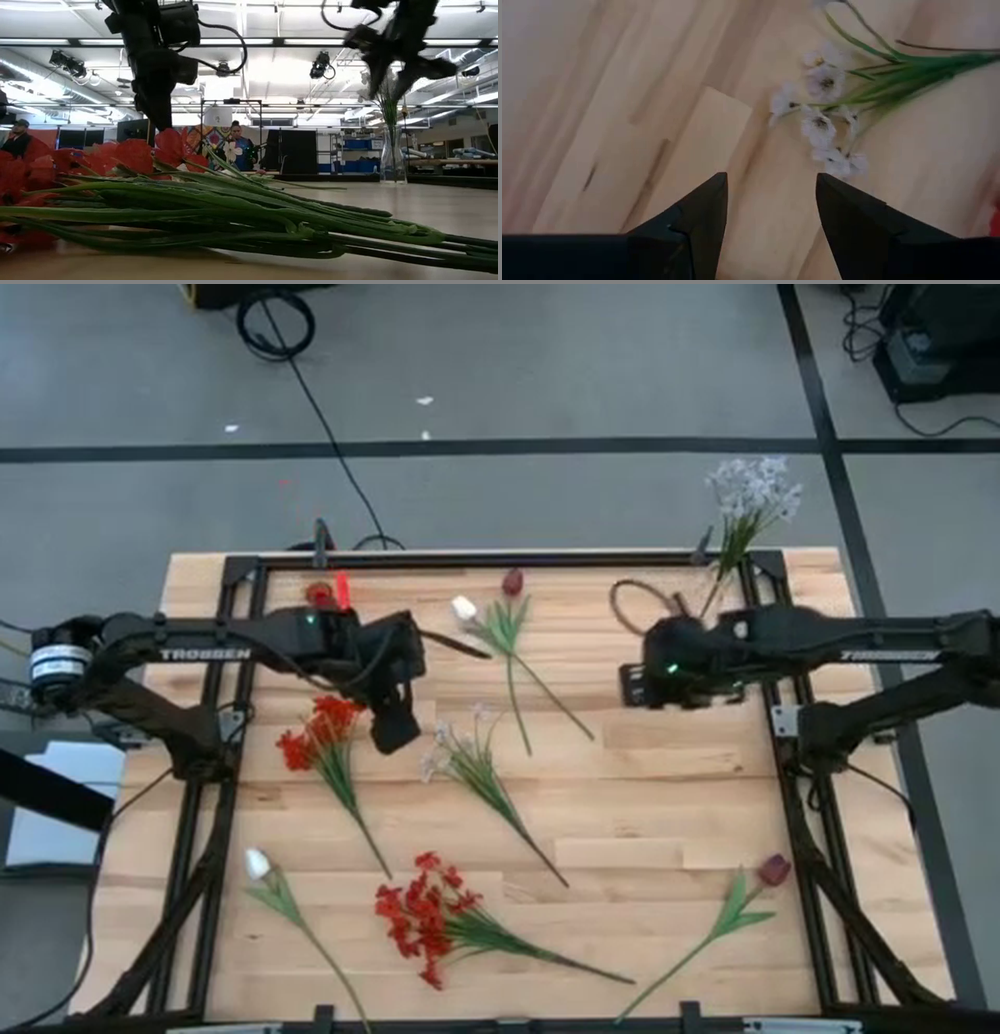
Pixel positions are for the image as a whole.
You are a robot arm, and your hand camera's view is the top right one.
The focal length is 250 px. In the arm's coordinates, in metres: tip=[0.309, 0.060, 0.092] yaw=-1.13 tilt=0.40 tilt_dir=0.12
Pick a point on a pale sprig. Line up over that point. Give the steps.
Pale sprig: pixel (825, 133)
Where the gripper would land: (750, 169)
Gap right in the image ≈ 0.063 m
Gap up in the image ≈ 0.029 m
Image right, in the arm's axes = (cos(yaw), sin(yaw)) = (cos(-1.13), sin(-1.13)) = (0.427, -0.904)
Image up, in the arm's axes = (-sin(yaw), cos(yaw)) = (0.904, 0.427)
Move = gap right × image right + gap up × image up = 0.063 × (0.427, -0.904) + 0.029 × (0.904, 0.427) = (0.053, -0.045) m
Target = tip + move = (0.309, 0.060) + (0.053, -0.045) = (0.362, 0.015) m
Length of the move = √(0.053² + (-0.045)²) = 0.070 m
Lined up to begin with (within 0.02 m)? 0.070 ≥ 0.02, so no
